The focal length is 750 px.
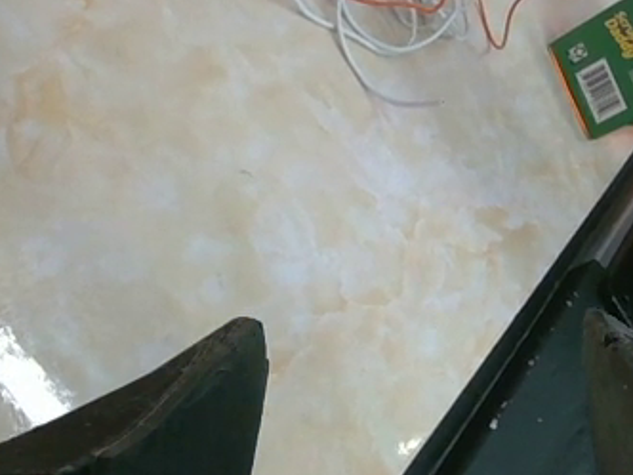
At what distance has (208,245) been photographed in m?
0.261

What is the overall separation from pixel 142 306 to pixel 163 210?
0.034 meters

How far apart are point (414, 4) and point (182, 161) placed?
0.611 ft

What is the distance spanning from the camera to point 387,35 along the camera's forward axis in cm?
36.9

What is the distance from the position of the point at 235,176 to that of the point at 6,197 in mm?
80

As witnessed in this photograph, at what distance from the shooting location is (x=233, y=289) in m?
0.261

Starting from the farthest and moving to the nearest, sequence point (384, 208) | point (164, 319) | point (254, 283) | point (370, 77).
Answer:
point (370, 77), point (384, 208), point (254, 283), point (164, 319)

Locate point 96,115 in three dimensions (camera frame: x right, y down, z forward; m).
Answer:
(-0.070, -0.040, 0.252)

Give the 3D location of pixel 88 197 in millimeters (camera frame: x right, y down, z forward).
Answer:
(-70, -12, 241)

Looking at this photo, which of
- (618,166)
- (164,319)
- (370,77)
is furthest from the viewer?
(618,166)

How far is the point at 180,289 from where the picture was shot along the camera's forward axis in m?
0.249

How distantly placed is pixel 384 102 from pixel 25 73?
6.34 inches

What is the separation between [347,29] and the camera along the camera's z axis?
350 mm

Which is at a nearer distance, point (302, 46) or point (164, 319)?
point (164, 319)

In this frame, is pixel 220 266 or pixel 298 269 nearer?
pixel 220 266

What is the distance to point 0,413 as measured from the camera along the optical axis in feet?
0.669

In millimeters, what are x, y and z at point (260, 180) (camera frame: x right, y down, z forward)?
(-20, -21, 285)

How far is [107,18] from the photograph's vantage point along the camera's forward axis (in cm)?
26.8

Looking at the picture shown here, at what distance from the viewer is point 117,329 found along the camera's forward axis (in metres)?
0.231

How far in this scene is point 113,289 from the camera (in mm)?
235

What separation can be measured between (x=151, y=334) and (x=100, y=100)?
0.080m

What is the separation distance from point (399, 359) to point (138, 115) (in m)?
0.134
